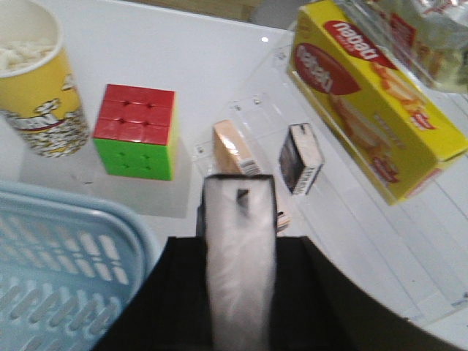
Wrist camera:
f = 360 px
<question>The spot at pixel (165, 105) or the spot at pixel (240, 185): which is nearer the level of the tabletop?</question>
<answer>The spot at pixel (165, 105).</answer>
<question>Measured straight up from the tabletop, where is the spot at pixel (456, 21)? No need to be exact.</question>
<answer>30 centimeters.</answer>
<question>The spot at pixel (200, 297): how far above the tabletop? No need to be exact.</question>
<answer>36 centimeters.</answer>
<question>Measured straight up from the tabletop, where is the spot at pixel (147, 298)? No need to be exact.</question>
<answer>36 centimeters.</answer>
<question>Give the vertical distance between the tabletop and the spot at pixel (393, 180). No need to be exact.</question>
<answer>17 centimeters.</answer>
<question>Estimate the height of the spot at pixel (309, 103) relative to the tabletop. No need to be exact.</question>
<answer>15 centimeters.</answer>
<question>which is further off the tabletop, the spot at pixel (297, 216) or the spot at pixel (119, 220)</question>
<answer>The spot at pixel (119, 220).</answer>
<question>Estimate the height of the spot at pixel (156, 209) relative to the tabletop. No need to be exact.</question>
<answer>0 centimeters.</answer>
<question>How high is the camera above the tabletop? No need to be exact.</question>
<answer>45 centimeters.</answer>
